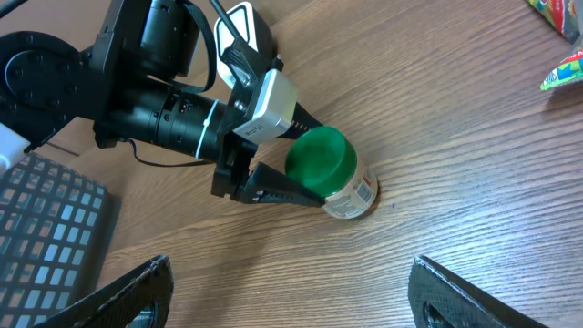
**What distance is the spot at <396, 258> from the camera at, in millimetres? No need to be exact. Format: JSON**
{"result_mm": 281}

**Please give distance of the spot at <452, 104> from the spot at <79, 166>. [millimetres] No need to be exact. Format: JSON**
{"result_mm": 1015}

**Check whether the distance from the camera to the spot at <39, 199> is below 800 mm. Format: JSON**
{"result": true}

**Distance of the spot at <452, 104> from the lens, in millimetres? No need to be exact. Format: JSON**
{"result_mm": 311}

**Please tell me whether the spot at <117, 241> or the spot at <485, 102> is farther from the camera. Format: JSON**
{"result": "spot at <117, 241>"}

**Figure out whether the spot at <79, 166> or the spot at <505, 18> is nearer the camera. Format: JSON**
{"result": "spot at <505, 18>"}

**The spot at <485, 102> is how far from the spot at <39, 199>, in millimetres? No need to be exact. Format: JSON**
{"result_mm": 674}

